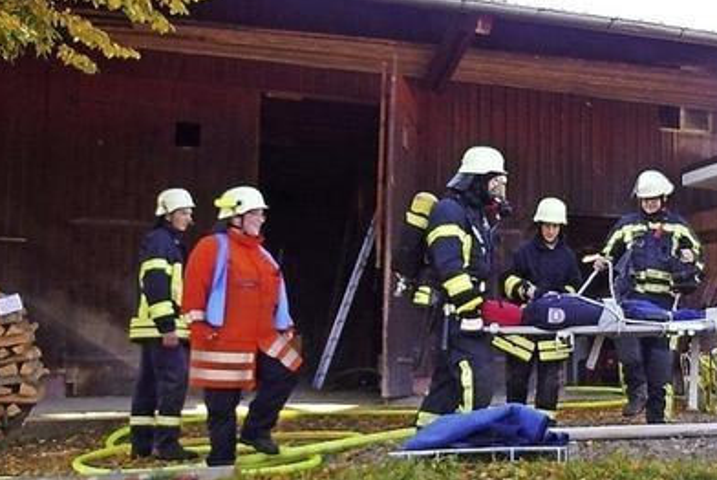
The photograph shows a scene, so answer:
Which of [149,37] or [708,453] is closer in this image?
[708,453]

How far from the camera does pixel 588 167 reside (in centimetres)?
1185

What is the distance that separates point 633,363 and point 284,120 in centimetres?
672

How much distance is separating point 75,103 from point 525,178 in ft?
17.4

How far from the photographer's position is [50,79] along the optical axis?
34.6 feet

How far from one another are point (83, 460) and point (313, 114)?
707 cm

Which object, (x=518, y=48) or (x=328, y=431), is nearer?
(x=328, y=431)

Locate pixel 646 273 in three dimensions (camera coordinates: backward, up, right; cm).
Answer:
(-752, -27, 231)

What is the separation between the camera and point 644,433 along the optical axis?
6272 mm

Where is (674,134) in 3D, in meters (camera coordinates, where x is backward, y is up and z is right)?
(-12.16, 1.37, 4.10)

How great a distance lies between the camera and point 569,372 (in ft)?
41.2

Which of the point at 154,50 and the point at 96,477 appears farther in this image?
the point at 154,50

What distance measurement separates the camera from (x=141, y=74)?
10.7 m

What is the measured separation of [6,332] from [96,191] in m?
3.06

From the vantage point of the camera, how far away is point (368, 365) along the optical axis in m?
14.2

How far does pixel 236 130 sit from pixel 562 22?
385cm

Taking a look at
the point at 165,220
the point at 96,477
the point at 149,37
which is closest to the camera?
the point at 96,477

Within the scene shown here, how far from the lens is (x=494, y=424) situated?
5310 mm

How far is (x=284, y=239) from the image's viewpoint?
56.4 ft

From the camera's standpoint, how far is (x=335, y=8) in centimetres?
1036

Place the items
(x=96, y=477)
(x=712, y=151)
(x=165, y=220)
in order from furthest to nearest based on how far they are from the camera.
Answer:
(x=712, y=151) → (x=165, y=220) → (x=96, y=477)

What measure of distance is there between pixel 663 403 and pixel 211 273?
364cm

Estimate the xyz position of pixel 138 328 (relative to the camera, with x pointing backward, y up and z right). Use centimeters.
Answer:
(-677, -62, -153)
